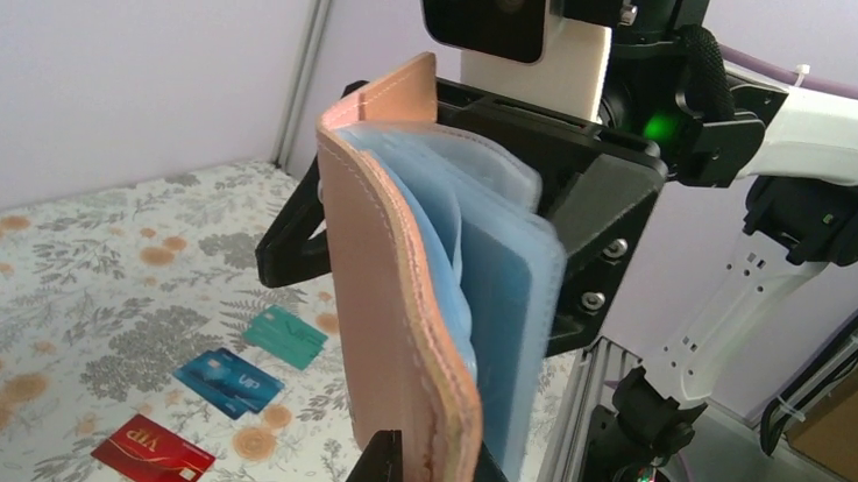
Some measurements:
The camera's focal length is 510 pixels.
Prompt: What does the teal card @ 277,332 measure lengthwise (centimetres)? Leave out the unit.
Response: 9.0

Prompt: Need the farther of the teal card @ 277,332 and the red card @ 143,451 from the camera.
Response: teal card

